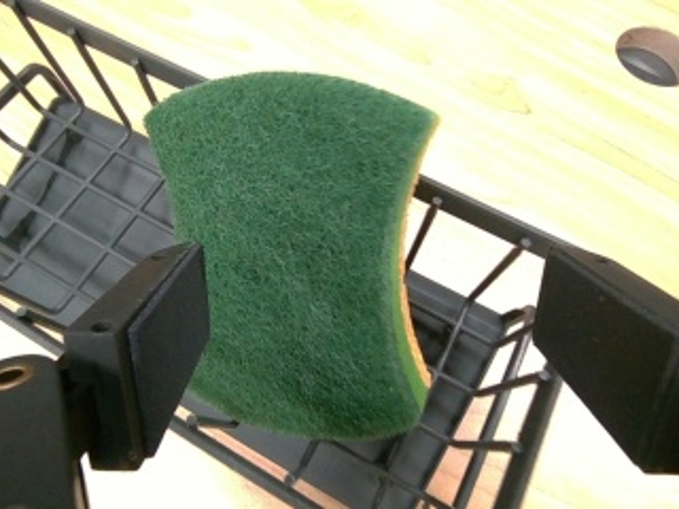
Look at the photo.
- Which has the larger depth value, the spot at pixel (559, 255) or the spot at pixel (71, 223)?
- The spot at pixel (71, 223) lies farther out.
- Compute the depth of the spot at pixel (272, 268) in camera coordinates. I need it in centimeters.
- I'd estimate 12.2 cm.
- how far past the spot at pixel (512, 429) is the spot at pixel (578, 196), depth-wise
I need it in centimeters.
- It's 4.6 cm deeper.
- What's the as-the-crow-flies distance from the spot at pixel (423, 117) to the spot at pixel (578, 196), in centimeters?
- Straight line: 18.0 cm.
